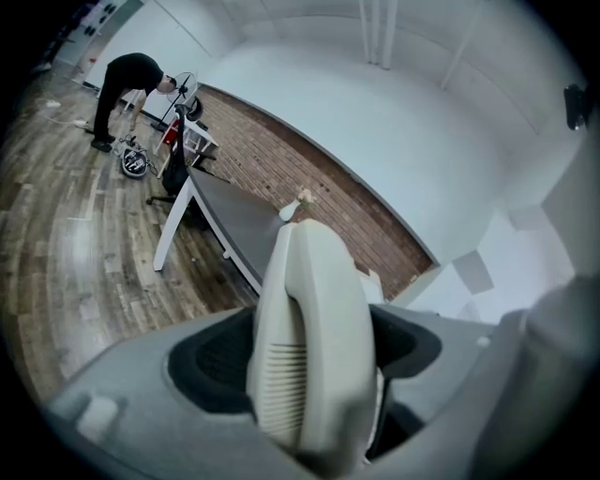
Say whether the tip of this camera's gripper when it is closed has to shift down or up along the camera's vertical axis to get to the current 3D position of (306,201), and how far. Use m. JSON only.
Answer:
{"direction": "up", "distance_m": 0.350}

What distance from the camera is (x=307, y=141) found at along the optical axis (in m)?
1.188

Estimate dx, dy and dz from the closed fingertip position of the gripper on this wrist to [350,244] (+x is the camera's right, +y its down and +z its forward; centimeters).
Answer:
(36.8, -1.4, 99.6)

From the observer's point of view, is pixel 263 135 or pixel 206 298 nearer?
pixel 206 298

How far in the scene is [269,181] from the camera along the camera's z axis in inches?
50.91

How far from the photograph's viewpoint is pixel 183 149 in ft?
2.645

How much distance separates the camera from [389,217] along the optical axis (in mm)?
1019

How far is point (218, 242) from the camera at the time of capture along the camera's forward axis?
1.433 m

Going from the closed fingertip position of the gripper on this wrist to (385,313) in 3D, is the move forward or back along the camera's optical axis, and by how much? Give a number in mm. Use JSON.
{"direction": "back", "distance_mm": 46}

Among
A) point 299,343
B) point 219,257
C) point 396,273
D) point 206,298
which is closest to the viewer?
point 299,343

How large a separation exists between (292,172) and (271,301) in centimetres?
133.5

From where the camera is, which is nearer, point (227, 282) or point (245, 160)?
point (227, 282)

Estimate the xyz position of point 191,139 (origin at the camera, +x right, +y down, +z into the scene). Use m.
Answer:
(-1.500, -1.347, 1.357)

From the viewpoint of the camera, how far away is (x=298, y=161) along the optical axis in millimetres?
1214

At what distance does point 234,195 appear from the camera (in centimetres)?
71.9

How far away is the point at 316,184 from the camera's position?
1174 mm

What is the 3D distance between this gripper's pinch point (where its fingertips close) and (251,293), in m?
1.363

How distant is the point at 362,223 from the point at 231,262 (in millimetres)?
1328

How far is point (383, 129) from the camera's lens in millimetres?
881

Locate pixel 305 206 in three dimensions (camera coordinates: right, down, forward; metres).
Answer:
(0.014, -0.284, 1.202)

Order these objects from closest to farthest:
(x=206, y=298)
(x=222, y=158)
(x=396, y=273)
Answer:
(x=206, y=298)
(x=396, y=273)
(x=222, y=158)

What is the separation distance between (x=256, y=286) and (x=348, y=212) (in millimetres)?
934

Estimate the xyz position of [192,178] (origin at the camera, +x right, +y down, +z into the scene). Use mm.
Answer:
(-479, -263, 490)

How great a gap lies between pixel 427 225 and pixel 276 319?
118.9 cm

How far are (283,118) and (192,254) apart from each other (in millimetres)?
1530

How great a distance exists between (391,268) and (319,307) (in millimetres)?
1202

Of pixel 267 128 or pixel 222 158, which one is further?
pixel 222 158
